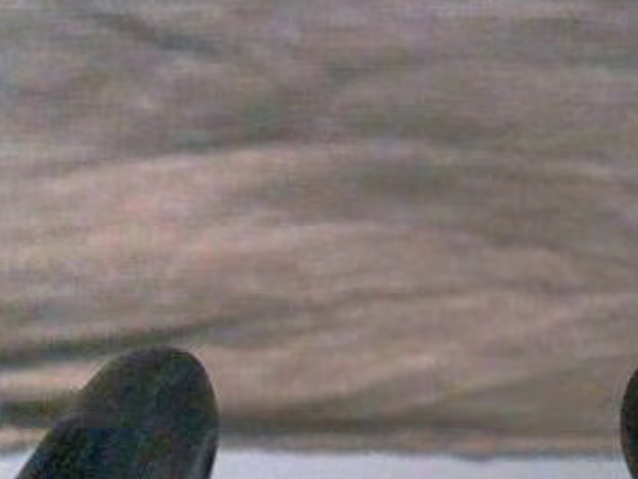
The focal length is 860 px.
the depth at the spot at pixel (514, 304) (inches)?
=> I'd say 9.0 inches.
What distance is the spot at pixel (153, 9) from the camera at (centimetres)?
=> Roughly 17.7 centimetres.
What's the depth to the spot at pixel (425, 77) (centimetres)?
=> Estimated at 18.6 centimetres.
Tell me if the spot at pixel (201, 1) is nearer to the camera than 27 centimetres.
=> Yes
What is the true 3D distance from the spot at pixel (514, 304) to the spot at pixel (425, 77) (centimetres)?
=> 7.4 centimetres or so.
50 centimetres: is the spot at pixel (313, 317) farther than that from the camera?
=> No
